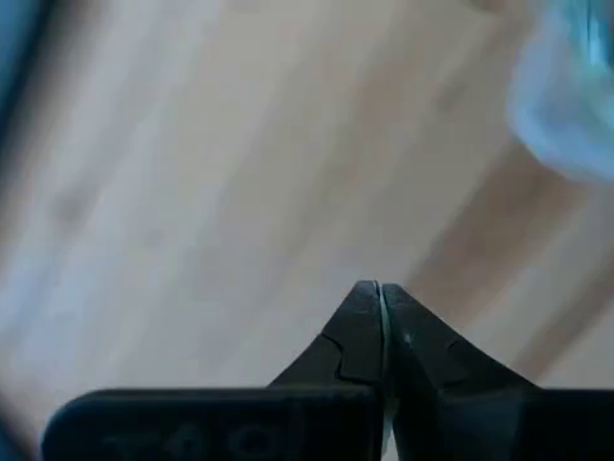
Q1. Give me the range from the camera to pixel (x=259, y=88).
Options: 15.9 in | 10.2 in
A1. 10.2 in

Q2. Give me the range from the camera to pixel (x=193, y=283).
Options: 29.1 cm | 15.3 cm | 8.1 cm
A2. 29.1 cm

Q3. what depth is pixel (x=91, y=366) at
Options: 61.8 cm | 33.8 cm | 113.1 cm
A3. 33.8 cm

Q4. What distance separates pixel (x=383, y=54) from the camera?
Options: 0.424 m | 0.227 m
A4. 0.227 m

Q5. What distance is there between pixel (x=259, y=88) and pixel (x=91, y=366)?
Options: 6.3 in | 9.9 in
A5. 9.9 in

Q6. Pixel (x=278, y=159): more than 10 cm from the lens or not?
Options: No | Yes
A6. Yes

